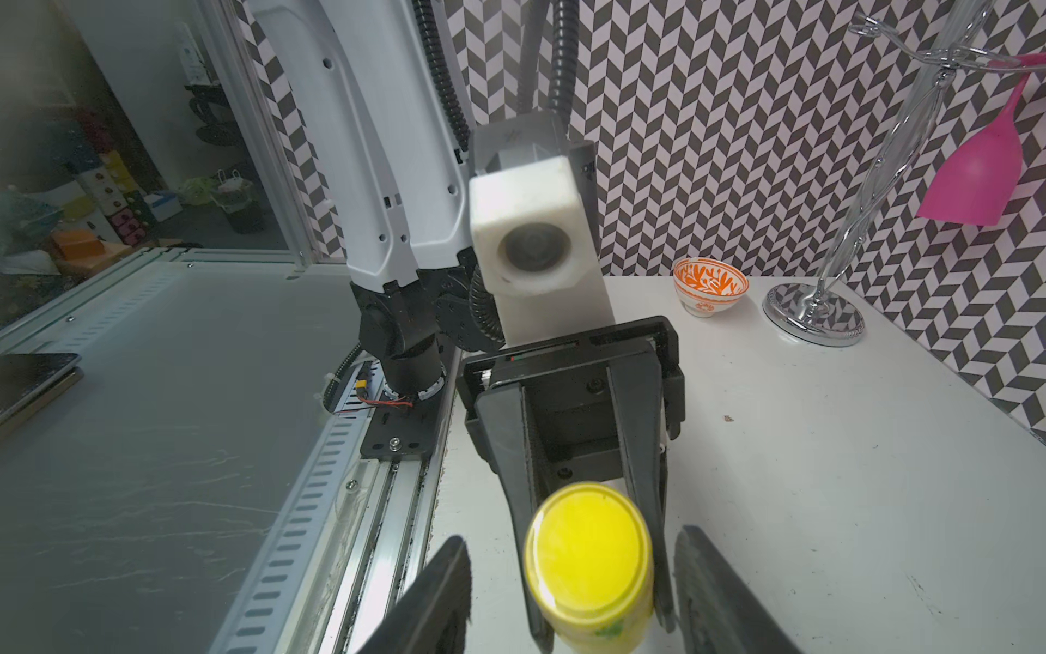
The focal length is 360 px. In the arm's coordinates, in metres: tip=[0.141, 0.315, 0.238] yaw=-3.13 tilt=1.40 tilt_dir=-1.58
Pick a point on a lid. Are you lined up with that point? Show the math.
Lid: at (588, 548)
Where the gripper would land if it went straight down: (555, 550)
Offset right in the image ≈ 0.008 m
Offset up in the image ≈ -0.001 m
Image right, in the arm's axes = (cos(yaw), sin(yaw)) = (cos(-3.13), sin(-3.13)) = (-1.000, -0.012)
Image up, in the arm's axes = (-sin(yaw), cos(yaw)) = (0.012, -1.000)
Move = offset right * image right + offset up * image up = 0.008 * (-1.000, -0.012) + (-0.001) * (0.012, -1.000) = (-0.008, 0.001) m
Target = tip + move = (0.141, 0.315) + (-0.008, 0.001) = (0.133, 0.316) m
Distance to move = sqrt((-0.008)^2 + 0.001^2) = 0.008 m
Lined up (within 0.02 m)? 0.008 < 0.02, so yes
